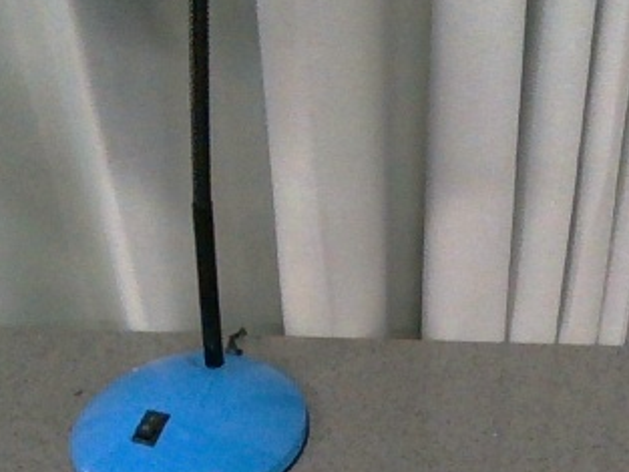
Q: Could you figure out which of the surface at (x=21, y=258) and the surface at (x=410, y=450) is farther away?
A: the surface at (x=21, y=258)
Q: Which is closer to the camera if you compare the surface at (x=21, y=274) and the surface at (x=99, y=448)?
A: the surface at (x=99, y=448)
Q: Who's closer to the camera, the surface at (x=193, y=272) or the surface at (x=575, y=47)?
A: the surface at (x=575, y=47)
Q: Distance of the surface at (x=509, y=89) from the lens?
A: ~469 mm
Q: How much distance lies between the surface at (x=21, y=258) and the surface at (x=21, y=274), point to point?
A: ~13 mm
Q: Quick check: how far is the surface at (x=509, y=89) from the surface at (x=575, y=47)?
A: ~43 mm
